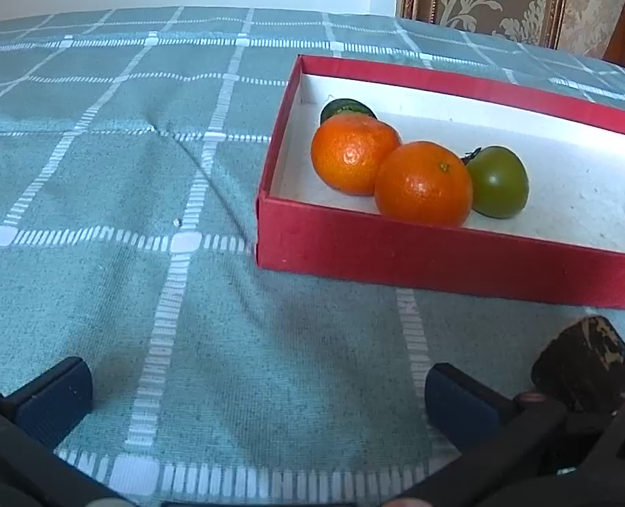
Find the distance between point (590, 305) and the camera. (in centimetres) 19.6 cm
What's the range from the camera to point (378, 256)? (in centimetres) 18.7 cm
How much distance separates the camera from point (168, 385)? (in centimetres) 15.1 cm
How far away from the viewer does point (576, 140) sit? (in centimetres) 33.3 cm
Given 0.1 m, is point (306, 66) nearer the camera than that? no
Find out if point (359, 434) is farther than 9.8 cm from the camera yes
